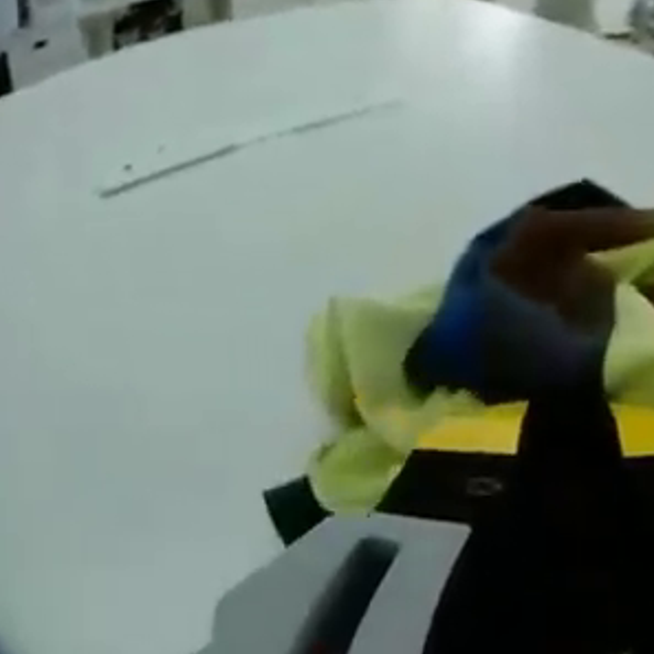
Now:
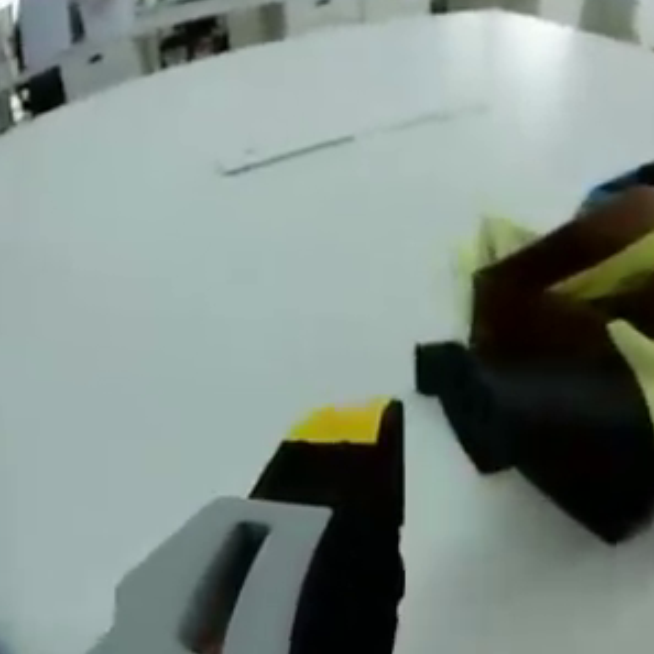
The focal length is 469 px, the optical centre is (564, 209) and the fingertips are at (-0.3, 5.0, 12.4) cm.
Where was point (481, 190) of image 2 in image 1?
[389, 211]
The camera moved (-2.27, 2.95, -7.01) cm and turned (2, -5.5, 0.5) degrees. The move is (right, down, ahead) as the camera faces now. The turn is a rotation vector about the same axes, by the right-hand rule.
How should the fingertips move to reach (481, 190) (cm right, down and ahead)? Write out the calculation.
In image 1: (389, 211)
Lens distortion: too large to triangulate
Depth by eye ≈ 34.5 cm
Right of the camera = (x - centre x) · depth / focal length = (481 - 564) · 34.5 / 469 = -6.1 cm
Down from the camera = (y - centre y) · depth / focal length = (190 - 209) · 34.5 / 469 = -1.4 cm
From the fingertips = (right, down, depth) - fingertips = (-6.1, -1.4, 34.5) - (-0.3, 5.0, 12.4) = (-5.8, -6.4, 22.1) cm
Would closing now pinch that exact spot? no
